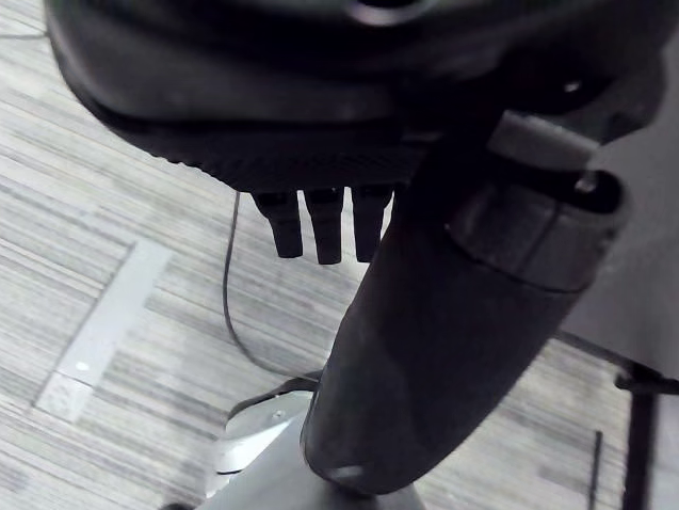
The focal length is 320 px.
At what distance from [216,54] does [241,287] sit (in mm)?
571

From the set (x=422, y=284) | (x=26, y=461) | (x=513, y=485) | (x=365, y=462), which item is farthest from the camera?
(x=513, y=485)

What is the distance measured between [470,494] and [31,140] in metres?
1.03

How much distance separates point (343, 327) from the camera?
76mm

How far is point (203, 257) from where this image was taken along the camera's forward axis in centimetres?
59.4

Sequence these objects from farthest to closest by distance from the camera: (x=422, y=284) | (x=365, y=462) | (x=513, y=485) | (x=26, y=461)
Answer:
(x=513, y=485)
(x=26, y=461)
(x=365, y=462)
(x=422, y=284)

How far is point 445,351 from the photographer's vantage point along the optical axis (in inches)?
2.31

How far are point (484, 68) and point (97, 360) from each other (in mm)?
654

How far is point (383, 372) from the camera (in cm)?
6.7

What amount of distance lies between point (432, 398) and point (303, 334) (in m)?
0.54

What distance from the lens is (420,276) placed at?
56mm

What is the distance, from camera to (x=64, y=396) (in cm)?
50.4

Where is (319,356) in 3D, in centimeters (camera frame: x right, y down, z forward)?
(-3.6, 18.4, 57.8)

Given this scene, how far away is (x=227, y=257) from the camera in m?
0.60

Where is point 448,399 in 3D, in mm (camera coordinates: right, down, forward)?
(23, 30, 64)

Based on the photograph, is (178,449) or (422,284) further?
(178,449)

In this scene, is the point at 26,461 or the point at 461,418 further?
the point at 26,461

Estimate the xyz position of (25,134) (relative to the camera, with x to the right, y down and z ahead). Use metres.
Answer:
(-0.582, -0.221, 0.620)

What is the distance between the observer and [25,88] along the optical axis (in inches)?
25.51

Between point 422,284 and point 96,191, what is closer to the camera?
point 422,284

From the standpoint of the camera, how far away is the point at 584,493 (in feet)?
1.95

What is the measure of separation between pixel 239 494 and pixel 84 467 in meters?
0.57
